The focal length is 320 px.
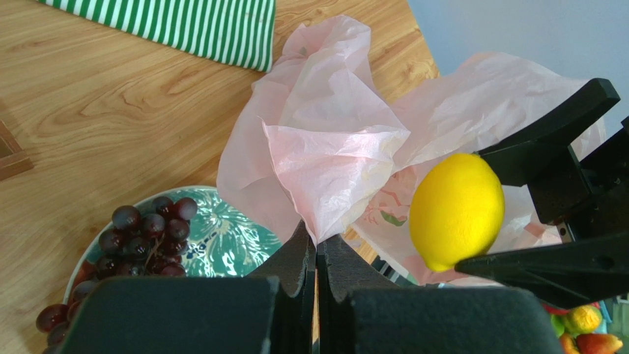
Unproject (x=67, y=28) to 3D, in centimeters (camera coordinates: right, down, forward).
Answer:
(-23.6, -14.2, 29.6)

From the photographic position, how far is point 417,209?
9.39 inches

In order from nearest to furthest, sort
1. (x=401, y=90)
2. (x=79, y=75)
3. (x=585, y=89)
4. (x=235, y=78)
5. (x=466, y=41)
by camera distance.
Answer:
(x=585, y=89)
(x=79, y=75)
(x=235, y=78)
(x=401, y=90)
(x=466, y=41)

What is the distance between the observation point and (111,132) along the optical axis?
309 mm

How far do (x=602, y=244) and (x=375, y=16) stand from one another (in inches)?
21.23

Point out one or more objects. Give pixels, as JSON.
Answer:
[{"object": "plastic bag", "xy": [332, 140]}]

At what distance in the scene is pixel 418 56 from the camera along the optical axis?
0.664 metres

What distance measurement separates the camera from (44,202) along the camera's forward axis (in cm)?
27.2

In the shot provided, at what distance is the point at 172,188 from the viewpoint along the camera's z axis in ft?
1.107

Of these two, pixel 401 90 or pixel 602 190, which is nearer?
pixel 602 190

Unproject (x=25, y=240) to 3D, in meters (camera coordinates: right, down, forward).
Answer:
(-0.243, 0.050, 0.262)

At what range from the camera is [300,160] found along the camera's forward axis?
0.408 ft

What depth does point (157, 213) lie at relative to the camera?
0.908ft

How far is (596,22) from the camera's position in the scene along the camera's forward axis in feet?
1.785

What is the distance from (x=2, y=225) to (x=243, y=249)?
206 mm

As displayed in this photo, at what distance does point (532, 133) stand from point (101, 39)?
39.3cm

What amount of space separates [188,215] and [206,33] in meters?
0.227

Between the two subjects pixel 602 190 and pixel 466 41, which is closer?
pixel 602 190
